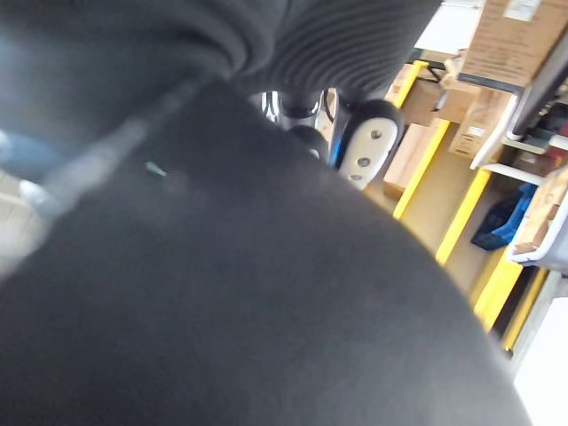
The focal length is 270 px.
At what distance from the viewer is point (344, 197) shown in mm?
86

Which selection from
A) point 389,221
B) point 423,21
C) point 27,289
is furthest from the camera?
point 389,221

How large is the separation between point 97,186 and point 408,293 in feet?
0.26

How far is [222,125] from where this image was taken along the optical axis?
61 mm

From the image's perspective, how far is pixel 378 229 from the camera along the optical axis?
83mm

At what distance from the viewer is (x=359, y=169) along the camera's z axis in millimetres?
110

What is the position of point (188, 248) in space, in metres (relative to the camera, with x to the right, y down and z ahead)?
(-0.020, 0.006, 0.062)

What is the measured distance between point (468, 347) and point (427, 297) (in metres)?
0.02

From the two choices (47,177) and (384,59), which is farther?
(384,59)

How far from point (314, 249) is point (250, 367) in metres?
0.06

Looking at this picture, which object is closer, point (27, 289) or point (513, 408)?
point (27, 289)

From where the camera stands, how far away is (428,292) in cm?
7.7

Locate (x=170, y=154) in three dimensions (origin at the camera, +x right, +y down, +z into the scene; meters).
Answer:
(-0.020, -0.014, 0.052)

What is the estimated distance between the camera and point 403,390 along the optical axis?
6.0cm

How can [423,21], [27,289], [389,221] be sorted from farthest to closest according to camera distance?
[389,221], [423,21], [27,289]

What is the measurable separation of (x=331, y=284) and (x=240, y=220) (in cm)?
4.6

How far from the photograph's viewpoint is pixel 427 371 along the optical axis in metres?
0.06

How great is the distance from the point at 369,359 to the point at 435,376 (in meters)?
0.02

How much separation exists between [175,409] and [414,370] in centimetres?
5.3

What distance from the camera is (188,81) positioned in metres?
0.05

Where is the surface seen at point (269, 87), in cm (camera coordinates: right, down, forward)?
(-0.2, -3.7, 7.2)

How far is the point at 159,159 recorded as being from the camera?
5.0 centimetres

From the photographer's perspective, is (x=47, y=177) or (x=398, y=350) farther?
(x=398, y=350)
